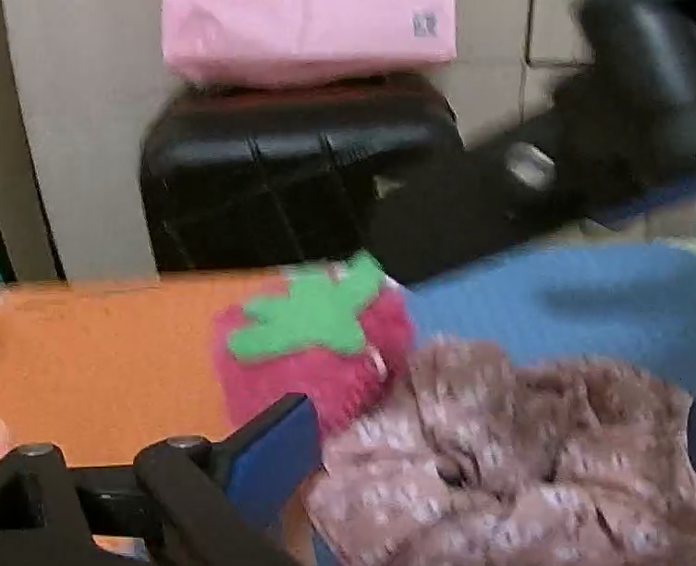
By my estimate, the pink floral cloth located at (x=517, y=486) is 14.6 centimeters from the camera.
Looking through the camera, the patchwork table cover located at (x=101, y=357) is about 23.1 centimeters away.
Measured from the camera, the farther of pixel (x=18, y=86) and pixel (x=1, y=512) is pixel (x=18, y=86).
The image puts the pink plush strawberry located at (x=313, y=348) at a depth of 17.5 centimeters.
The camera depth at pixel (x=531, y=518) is 13.8 centimeters.
